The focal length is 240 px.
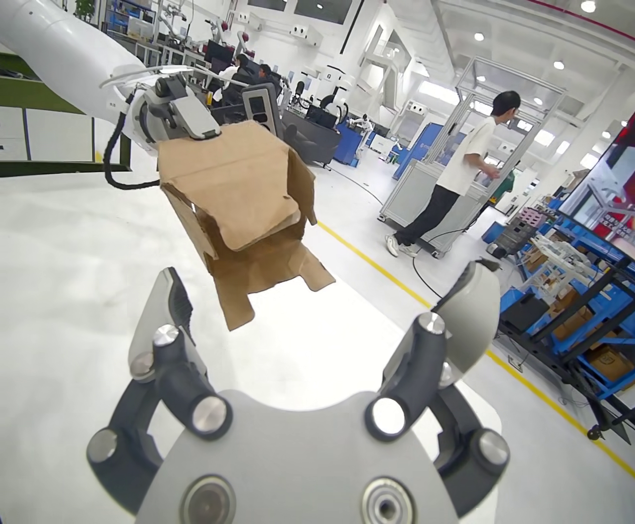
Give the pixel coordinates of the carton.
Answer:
(243,199)

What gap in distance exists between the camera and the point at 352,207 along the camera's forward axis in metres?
3.392

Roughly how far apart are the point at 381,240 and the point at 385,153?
4.584 meters

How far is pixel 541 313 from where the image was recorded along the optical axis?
1.742m

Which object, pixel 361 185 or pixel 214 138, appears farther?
pixel 361 185

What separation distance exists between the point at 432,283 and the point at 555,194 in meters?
4.382

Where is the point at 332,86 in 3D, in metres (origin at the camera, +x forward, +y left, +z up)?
(4.192, -0.459, 3.060)

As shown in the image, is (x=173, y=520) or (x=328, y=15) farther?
(x=328, y=15)

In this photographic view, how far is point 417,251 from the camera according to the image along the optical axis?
2879mm

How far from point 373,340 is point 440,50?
7.146 m

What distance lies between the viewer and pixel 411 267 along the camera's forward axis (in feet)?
8.213

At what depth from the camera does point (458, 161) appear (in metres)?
2.025

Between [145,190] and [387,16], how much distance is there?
22.823ft

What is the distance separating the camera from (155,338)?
0.260 ft

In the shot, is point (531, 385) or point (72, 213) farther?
point (531, 385)

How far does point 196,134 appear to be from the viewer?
17.8 centimetres

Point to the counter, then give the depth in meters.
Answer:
(74, 257), 0.380 meters

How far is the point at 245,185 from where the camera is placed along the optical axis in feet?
0.440

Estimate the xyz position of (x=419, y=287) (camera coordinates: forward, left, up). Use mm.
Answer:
(2225, -1060, -291)
